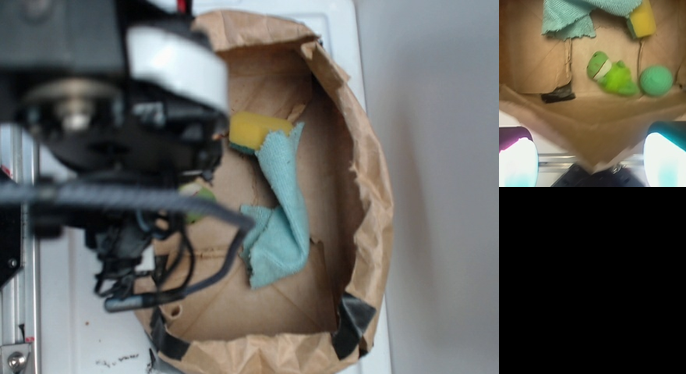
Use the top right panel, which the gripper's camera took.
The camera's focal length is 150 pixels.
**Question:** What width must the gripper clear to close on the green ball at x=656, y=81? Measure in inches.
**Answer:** Around 1.7 in, I'd say.

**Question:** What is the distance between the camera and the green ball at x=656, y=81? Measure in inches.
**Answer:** It's 8.0 in away.

